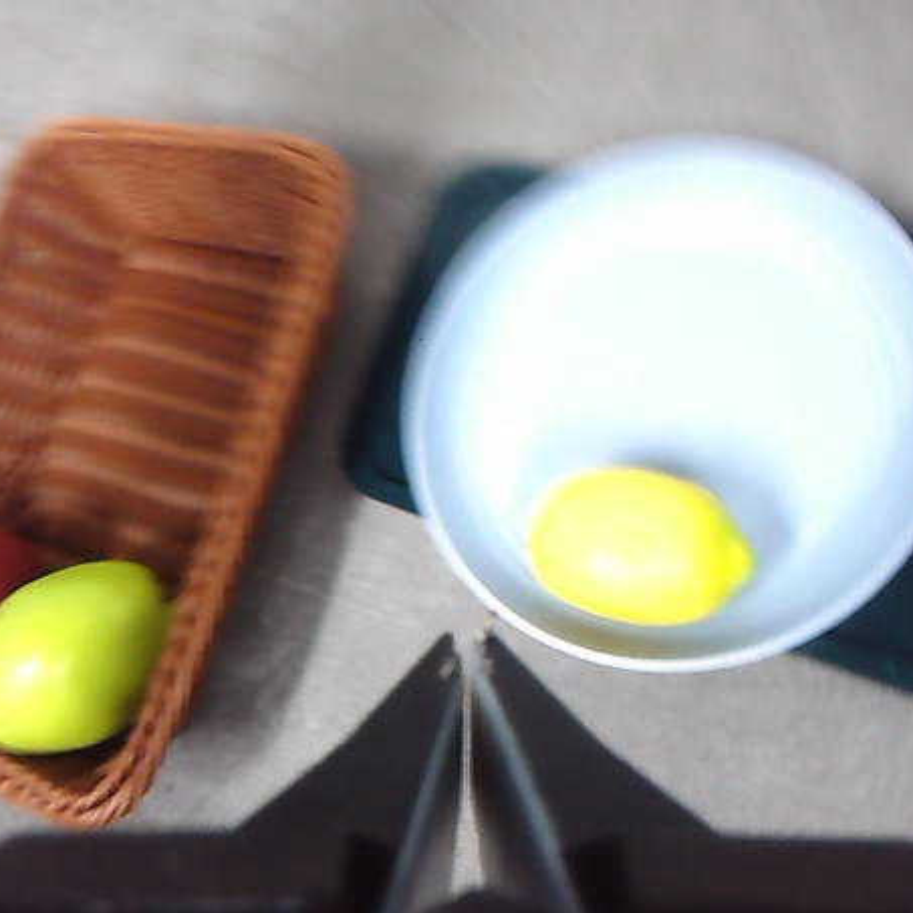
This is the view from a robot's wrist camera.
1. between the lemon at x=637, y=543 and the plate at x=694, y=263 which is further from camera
the plate
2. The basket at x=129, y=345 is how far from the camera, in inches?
17.9 inches
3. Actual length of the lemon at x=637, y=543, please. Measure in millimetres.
74 millimetres
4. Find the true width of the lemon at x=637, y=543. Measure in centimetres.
5.3 centimetres
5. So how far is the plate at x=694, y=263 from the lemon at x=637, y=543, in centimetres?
12.9 centimetres
